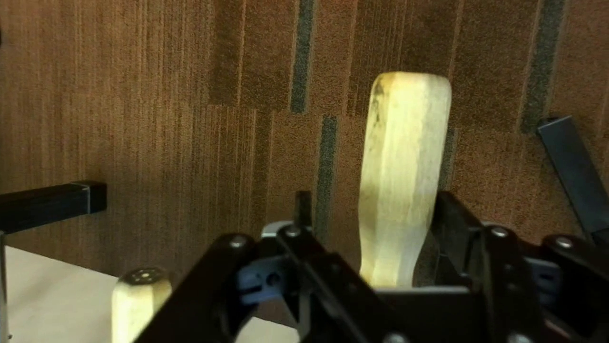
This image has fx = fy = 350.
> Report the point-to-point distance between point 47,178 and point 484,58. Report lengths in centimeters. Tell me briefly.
The segment joining point 47,178 and point 484,58 has a length of 166.1 cm.
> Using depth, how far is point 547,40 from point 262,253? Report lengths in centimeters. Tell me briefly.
Measured point to point, point 547,40 and point 262,253 are 98.1 cm apart.
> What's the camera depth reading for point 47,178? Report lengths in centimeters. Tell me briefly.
In camera coordinates, point 47,178 has a depth of 145.6 cm.
